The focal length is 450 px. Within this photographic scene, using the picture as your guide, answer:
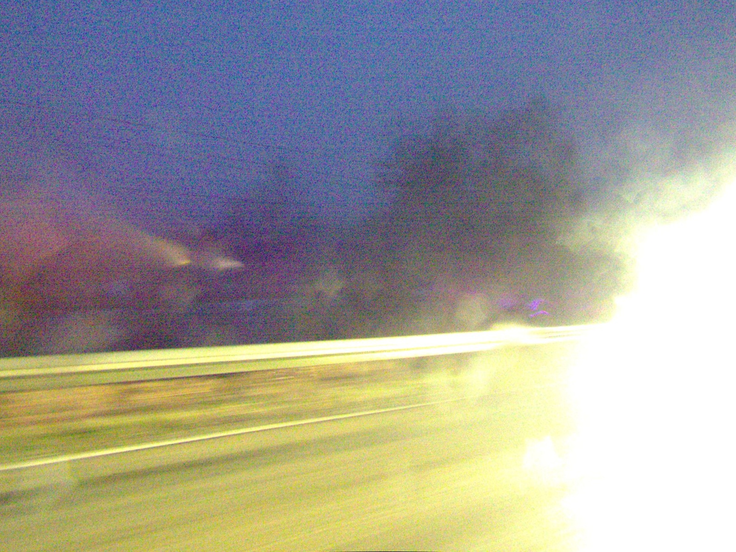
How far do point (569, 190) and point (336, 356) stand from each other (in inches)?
1488

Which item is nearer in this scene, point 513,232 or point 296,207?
point 296,207

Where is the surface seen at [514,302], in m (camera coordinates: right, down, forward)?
(12.29, 2.11, 37.28)

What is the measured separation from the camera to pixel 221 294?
2584 cm

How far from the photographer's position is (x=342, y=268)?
24881 mm

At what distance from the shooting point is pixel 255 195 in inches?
991

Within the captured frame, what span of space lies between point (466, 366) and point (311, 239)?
18435 mm

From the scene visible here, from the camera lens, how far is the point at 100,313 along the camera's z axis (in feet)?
98.0

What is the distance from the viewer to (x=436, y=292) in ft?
109

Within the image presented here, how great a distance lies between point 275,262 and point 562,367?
2096 cm

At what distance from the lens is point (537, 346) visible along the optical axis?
8575 millimetres

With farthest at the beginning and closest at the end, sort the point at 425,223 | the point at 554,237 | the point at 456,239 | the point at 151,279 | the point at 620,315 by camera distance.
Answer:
the point at 554,237 → the point at 425,223 → the point at 456,239 → the point at 151,279 → the point at 620,315

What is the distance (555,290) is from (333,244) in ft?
72.6

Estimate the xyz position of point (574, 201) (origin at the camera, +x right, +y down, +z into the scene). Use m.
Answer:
(14.56, -5.04, 31.30)

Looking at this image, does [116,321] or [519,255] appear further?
[519,255]

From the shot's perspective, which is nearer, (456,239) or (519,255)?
(456,239)

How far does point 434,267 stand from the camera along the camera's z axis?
109 feet

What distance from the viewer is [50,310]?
20.1m

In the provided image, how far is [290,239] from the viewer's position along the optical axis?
980 inches

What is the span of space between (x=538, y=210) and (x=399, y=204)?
10.2 m

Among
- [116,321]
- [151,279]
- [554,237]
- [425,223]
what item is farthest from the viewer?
[554,237]

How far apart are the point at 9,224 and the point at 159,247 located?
5.73 m

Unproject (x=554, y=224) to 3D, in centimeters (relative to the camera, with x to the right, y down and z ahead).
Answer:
(1383, -368, 3293)
